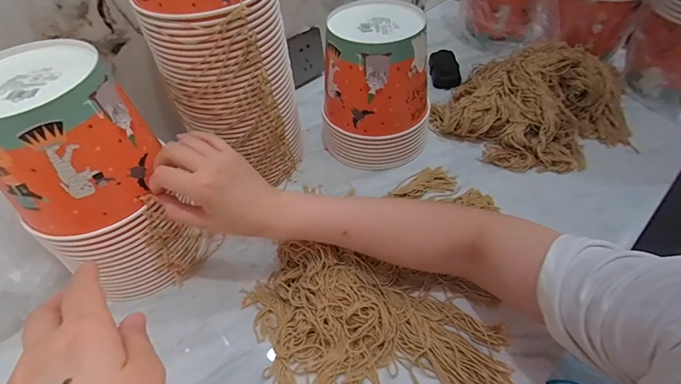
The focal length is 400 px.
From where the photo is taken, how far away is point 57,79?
0.370 meters

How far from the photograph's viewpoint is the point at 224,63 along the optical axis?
45.2 centimetres

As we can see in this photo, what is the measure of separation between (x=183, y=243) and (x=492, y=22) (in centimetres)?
69.0

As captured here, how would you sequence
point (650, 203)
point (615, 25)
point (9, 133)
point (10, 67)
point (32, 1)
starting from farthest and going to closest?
1. point (615, 25)
2. point (650, 203)
3. point (32, 1)
4. point (10, 67)
5. point (9, 133)

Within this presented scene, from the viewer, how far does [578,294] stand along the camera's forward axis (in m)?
0.307

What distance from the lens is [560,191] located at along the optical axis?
561 millimetres

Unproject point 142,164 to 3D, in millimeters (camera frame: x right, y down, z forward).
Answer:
(-202, -28, 409)

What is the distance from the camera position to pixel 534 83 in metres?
0.609

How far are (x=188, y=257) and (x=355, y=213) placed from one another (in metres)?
0.227

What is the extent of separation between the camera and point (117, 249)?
42.5 cm

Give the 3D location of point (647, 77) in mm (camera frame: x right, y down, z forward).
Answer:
(505, -188, 656)

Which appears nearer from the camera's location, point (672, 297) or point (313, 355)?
point (672, 297)

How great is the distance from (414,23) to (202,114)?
11.72 inches

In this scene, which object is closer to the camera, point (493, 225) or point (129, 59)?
point (493, 225)

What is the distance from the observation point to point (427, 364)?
41.4 centimetres

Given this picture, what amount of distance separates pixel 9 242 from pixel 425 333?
0.490 metres

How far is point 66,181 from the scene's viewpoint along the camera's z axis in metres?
0.362

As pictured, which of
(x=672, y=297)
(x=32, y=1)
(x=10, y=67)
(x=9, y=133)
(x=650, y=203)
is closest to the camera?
(x=672, y=297)

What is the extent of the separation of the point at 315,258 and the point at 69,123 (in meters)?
0.273

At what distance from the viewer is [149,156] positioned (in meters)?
0.424

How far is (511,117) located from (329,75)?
11.32 inches

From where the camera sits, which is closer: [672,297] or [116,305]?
[672,297]

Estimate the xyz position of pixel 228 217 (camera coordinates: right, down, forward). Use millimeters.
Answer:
(-112, 25, 403)
